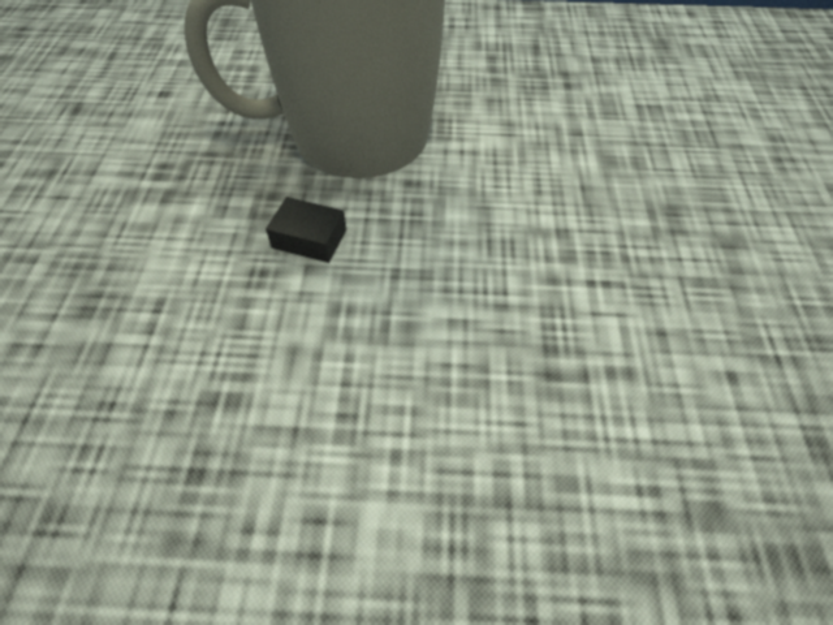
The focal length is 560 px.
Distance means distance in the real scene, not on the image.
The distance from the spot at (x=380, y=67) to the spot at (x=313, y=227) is 0.077 m.
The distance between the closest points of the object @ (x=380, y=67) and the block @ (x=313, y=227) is 0.033 m.
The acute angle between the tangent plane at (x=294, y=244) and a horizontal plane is 89 deg.
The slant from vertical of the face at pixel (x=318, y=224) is 90 deg.
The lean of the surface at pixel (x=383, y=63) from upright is 2 deg.
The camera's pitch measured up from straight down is 35 deg.
